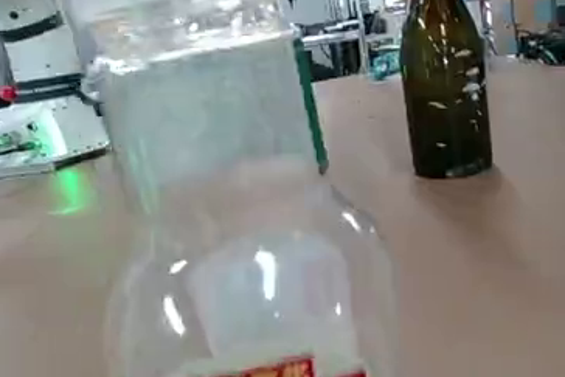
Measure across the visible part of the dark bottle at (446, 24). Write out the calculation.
Actual size ≈ 6.8 cm
Opposite edges: (404, 28), (472, 22)
Size in the image = √((472 − 404)² + (28 − 22)²) = 68 px
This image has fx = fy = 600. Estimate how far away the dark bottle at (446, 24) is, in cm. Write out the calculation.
Distance from the camera = focal length × actual size ÷ size in the image = 600 × 6.8 ÷ 68 = 60.0 cm
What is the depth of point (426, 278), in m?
0.41
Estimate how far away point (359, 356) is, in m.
0.12
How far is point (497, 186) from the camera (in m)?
0.57
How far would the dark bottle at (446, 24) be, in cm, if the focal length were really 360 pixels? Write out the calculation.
Distance from the camera = focal length × actual size ÷ size in the image = 360 × 6.8 ÷ 68 = 36.0 cm
